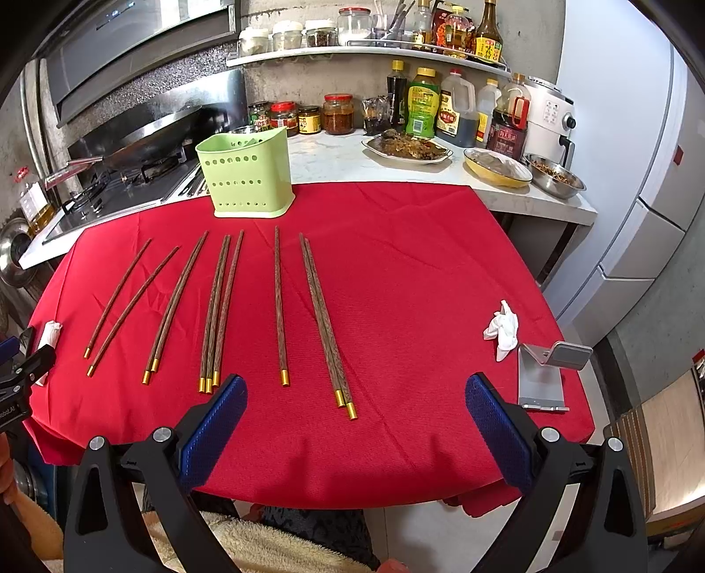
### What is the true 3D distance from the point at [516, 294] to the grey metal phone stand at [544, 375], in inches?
About 4.7 in.

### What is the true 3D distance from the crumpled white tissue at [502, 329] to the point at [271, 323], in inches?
About 9.9 in.

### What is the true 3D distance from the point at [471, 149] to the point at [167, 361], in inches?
About 30.3 in.

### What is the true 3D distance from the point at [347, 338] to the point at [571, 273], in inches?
About 35.3 in.

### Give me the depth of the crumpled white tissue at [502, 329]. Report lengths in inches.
Roughly 10.1 in.

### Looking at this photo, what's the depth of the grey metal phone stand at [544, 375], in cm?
24.4 cm.

